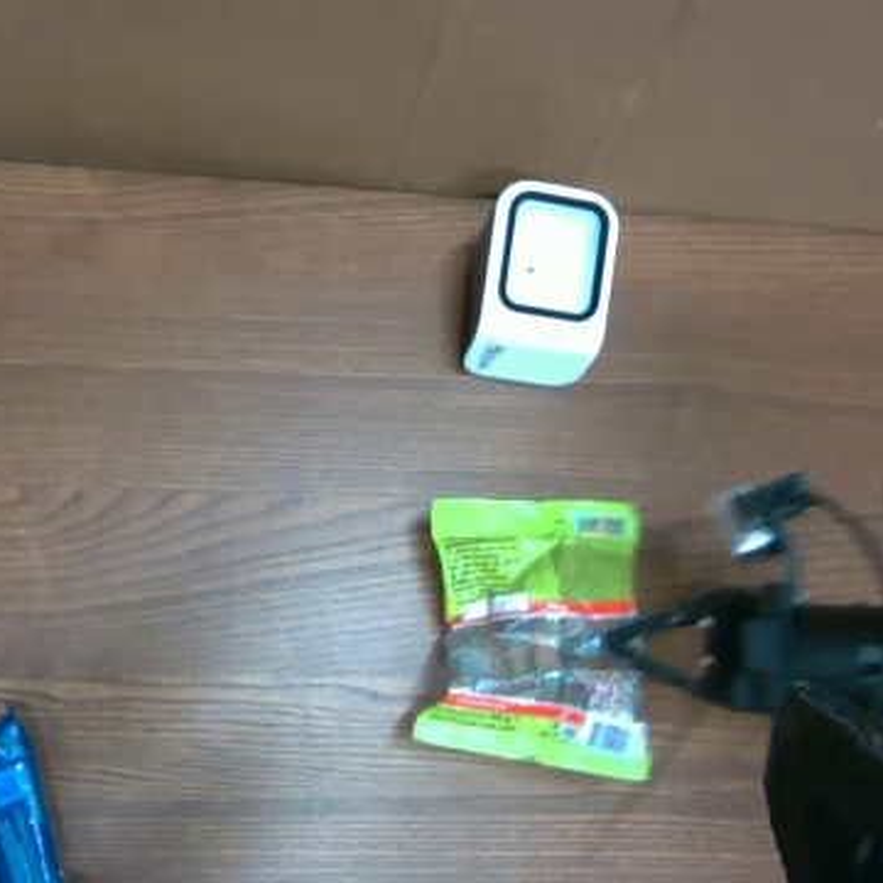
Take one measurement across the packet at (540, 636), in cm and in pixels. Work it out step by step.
Real size ≈ 17.5 cm
Edge pixels: (530, 760), (552, 501)
Size in pixels = √((552 - 530)² + (760 - 501)²) = 260 px
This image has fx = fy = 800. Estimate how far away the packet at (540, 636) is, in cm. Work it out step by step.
Depth = focal length · real size / size in pixels = 800 · 17.5 / 260 = 53.8 cm
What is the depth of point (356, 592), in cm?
53.4
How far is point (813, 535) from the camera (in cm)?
59.5
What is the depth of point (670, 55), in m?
0.521
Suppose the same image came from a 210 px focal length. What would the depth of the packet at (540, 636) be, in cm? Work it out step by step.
Depth = focal length · real size / size in pixels = 210 · 17.5 / 260 = 14.1 cm
